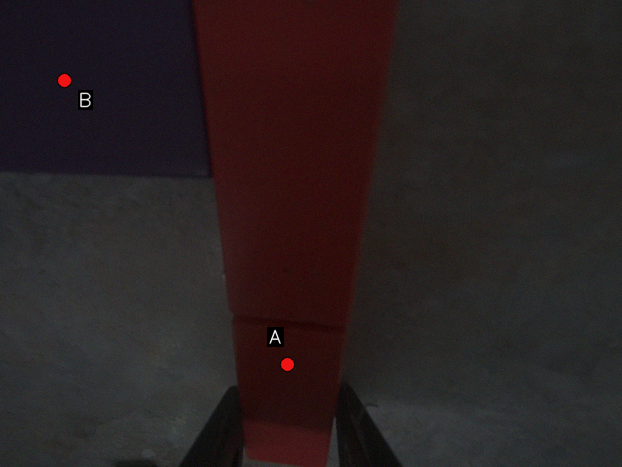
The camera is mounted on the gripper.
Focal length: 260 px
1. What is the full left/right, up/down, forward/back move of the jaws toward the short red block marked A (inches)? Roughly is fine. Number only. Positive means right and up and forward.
(0, 1, 0)
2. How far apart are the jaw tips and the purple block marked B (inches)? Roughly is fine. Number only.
4
